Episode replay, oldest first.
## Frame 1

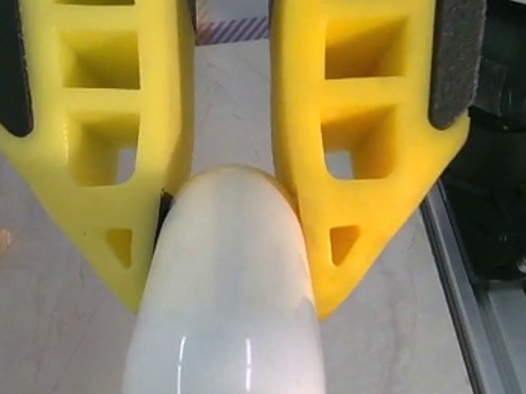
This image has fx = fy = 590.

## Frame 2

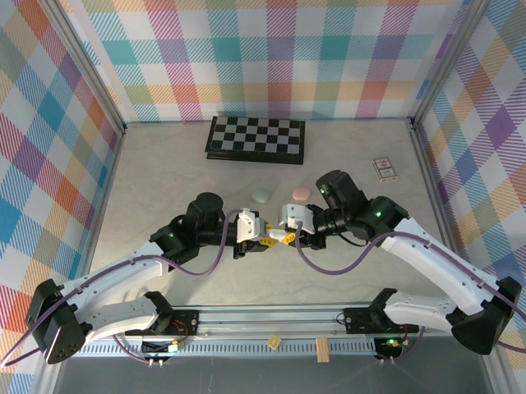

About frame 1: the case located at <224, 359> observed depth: 56 millimetres.
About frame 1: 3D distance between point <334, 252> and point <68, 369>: 317 millimetres.
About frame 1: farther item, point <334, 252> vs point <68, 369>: Point <68, 369>.
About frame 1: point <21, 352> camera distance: 370 millimetres.
